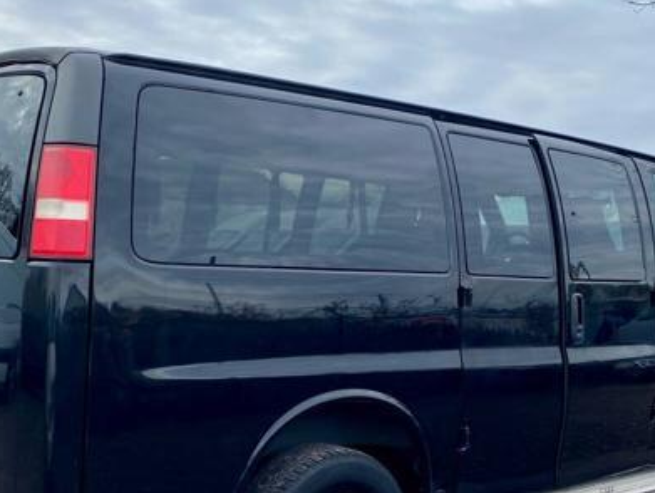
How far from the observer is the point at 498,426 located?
3629mm

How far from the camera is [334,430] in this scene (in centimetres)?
317

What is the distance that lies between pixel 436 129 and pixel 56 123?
1698 millimetres

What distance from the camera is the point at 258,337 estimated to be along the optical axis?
2881 mm

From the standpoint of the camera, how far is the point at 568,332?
3952 mm

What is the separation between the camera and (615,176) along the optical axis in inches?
179

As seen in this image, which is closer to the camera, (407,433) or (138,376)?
(138,376)

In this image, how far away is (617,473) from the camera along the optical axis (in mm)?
4290

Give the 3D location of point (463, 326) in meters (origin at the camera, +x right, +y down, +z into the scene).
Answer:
(0.57, 0.34, 3.52)

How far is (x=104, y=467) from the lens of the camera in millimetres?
2551

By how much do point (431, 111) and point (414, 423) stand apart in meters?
1.37

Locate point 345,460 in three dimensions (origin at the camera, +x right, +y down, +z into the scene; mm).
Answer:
(68, 786, 3053)

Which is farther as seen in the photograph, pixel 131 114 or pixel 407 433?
pixel 407 433

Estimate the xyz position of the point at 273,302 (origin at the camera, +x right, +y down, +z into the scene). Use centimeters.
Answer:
(-19, 20, 293)

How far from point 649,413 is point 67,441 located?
123 inches

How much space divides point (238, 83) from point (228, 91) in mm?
77

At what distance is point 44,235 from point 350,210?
1207 millimetres

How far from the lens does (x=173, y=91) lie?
2.88 m

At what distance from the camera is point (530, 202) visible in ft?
13.1

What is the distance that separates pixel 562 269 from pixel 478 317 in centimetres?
65

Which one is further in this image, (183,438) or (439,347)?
(439,347)
